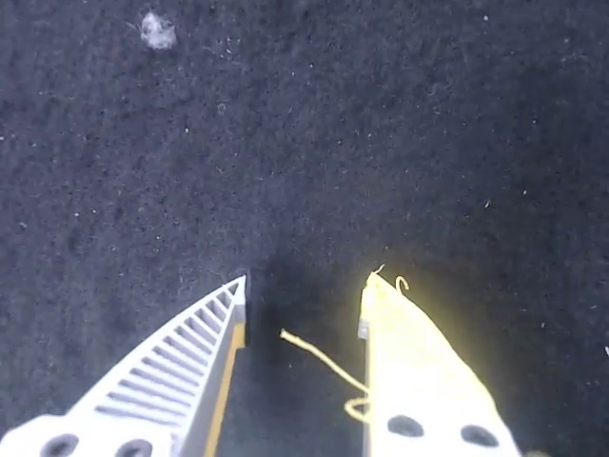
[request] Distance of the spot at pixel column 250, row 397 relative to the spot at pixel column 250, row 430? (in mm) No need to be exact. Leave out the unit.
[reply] 10
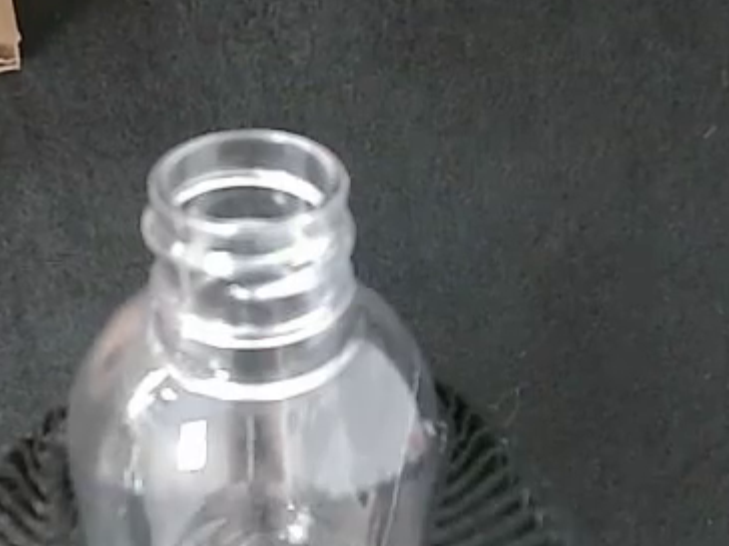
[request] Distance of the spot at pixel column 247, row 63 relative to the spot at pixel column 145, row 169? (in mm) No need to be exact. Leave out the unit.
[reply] 33
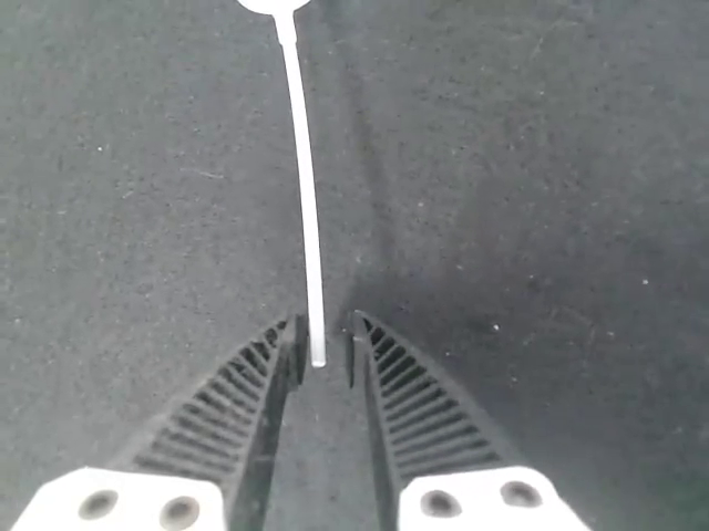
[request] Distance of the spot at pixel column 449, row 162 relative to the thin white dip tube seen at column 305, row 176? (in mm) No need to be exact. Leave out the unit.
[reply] 38
